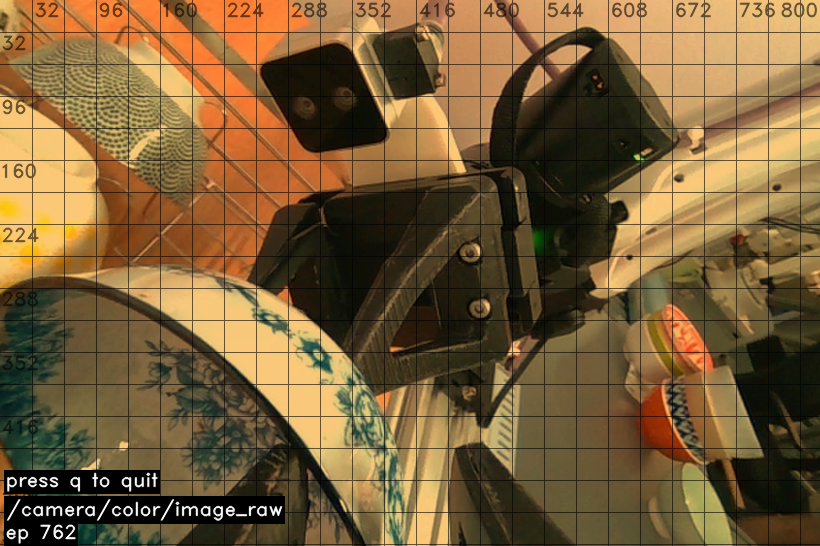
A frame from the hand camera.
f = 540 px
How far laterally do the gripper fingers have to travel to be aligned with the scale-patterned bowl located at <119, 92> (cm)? Left: 13.6 centimetres.
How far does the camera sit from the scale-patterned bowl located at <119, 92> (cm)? ~27.5 centimetres.
